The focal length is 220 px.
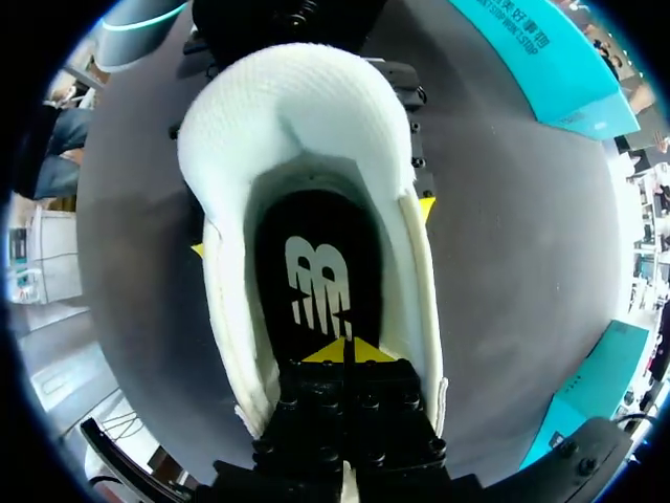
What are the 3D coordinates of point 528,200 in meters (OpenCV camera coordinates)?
(0.174, -0.056, 0.158)

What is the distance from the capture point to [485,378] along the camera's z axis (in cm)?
16.8

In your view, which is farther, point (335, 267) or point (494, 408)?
point (494, 408)

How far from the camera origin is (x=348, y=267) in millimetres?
102

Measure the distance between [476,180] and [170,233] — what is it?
0.258 meters

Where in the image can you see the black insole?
[315, 267]

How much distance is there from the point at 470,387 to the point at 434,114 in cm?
25.4

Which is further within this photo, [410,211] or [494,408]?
[494,408]

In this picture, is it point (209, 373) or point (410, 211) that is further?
point (209, 373)

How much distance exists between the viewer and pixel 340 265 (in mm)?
101

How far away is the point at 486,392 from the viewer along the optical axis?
0.170 m

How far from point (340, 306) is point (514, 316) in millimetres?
178

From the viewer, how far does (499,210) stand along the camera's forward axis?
156mm

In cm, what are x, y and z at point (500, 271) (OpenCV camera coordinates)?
(13.2, 1.2, 16.0)

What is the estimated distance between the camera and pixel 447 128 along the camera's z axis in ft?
0.486

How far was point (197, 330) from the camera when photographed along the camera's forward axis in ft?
0.473

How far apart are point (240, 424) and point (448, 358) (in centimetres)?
21.1

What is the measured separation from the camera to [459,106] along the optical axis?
0.483 feet
